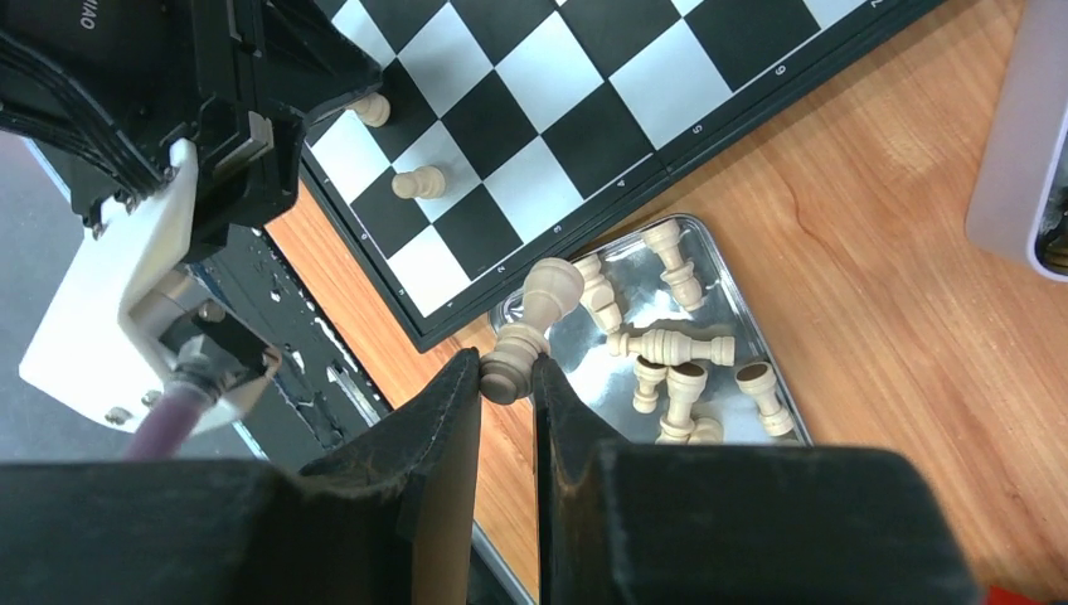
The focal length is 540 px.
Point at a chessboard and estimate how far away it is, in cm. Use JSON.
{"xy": [566, 100], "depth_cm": 23.1}
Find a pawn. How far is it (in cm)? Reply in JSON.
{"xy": [421, 183], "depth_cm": 25.1}
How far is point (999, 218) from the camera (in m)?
0.184
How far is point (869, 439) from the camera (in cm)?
24.5
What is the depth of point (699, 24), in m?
0.206
